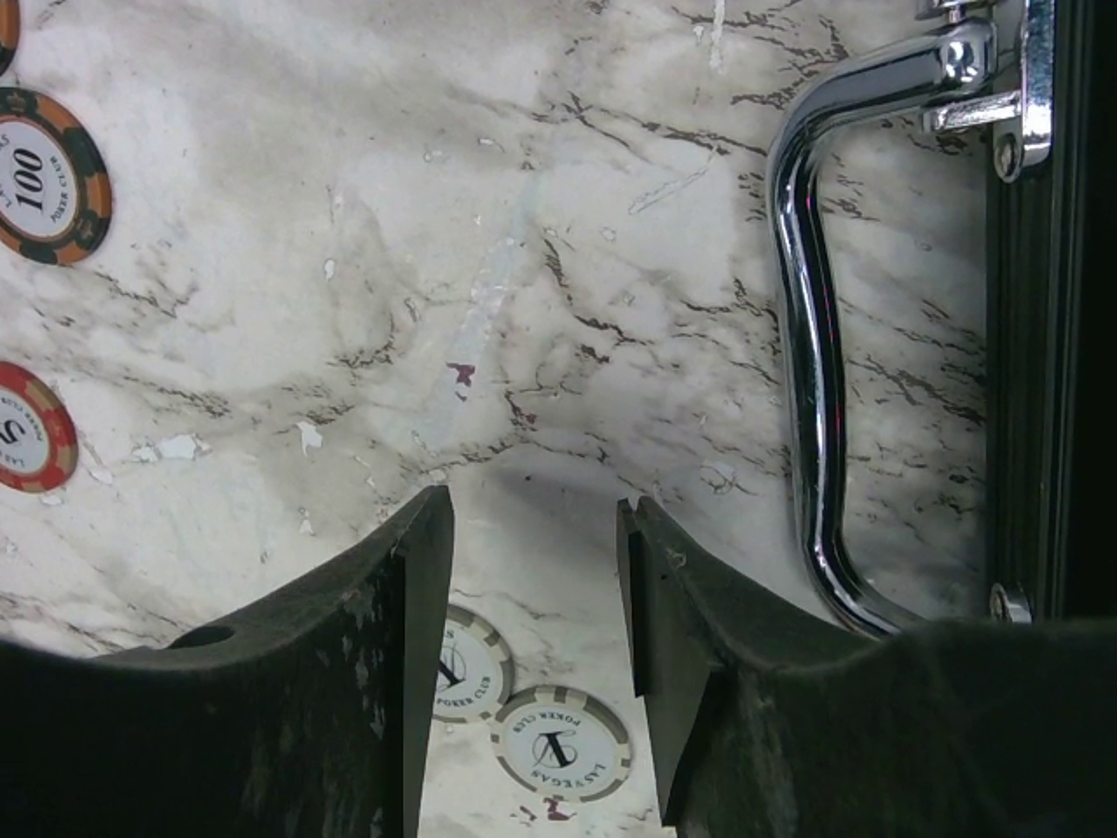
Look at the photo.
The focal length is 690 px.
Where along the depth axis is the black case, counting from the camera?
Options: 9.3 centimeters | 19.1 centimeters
9.3 centimeters
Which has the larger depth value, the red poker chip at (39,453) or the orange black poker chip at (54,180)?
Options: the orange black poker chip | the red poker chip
the red poker chip
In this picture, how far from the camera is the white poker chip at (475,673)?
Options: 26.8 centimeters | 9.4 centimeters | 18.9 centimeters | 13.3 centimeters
18.9 centimeters
